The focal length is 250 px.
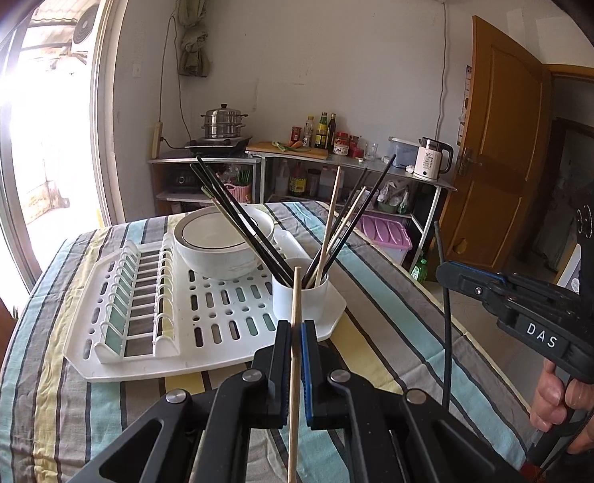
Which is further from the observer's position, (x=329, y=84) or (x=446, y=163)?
(x=329, y=84)

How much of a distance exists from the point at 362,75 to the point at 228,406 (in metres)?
1.81

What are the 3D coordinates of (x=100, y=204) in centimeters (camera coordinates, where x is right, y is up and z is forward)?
(-115.0, 25.1, 108.8)

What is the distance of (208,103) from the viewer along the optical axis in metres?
1.52

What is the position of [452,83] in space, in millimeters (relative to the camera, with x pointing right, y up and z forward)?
(1112, 1182, 1228)

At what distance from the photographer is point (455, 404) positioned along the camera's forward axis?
20.1 cm

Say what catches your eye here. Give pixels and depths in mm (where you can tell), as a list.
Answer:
- striped tablecloth (380, 324): 320 mm
- drying rack (205, 324): 282 mm
- upright wooden chopstick (295, 383)

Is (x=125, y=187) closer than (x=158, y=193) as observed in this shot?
Yes

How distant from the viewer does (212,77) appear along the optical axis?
1.42 meters

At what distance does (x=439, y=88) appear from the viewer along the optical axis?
4.194 ft

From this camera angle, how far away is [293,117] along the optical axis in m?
1.55

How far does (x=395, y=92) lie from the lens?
53.56 inches

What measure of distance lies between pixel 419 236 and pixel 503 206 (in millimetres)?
728

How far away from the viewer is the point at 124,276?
1.073 feet

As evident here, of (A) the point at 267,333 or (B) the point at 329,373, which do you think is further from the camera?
(A) the point at 267,333

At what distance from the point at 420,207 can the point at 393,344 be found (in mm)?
1477

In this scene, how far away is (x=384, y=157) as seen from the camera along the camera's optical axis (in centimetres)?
156.4

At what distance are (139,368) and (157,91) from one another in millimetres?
1589
